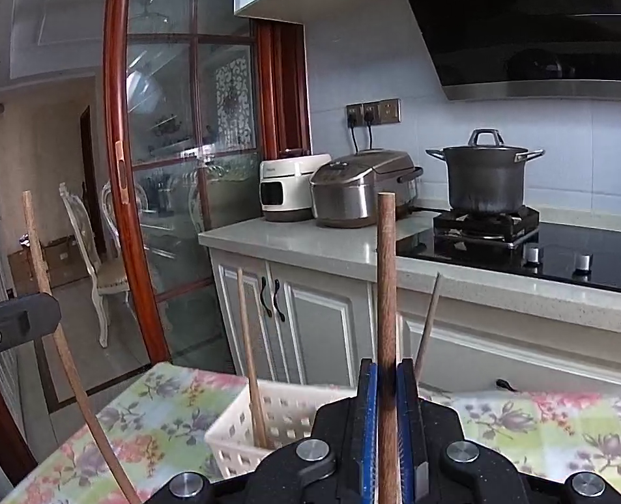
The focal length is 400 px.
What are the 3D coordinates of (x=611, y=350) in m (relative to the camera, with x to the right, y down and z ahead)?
(0.477, 0.156, 0.499)

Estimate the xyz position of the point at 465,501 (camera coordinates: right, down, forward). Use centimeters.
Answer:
(2.8, 4.8, 6.2)

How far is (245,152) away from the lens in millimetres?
1730

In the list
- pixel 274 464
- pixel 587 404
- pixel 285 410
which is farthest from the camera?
pixel 587 404

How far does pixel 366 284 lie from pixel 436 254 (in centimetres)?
17.0

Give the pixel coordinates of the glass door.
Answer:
(187, 118)

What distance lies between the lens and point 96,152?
15.074ft

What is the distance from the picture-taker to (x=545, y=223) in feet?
3.192

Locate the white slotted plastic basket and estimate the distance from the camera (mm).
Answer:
(278, 427), 342 mm

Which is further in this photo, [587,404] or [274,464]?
[587,404]

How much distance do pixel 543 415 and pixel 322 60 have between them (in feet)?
5.180

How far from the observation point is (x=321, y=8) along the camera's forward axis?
141.0cm

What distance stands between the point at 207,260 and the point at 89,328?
6.265 feet

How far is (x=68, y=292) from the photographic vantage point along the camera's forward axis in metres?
3.942

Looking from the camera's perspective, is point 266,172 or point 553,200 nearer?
point 553,200

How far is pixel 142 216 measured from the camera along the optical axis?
1438 millimetres

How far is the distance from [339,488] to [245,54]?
1.837m

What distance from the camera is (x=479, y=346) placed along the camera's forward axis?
0.701 meters

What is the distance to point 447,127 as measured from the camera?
1.239 m
